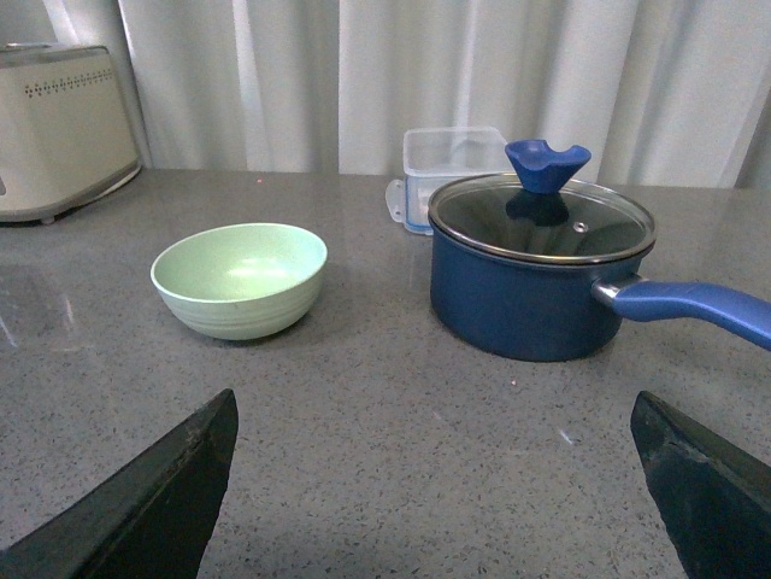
Cutting the print down the middle and keeping only the left piece, would you still have most of the long handle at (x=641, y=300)?
[A] yes
[B] no
B
Suppose the long handle gets nudged to the left in the picture; would it end up more centred?
[A] no
[B] yes
B
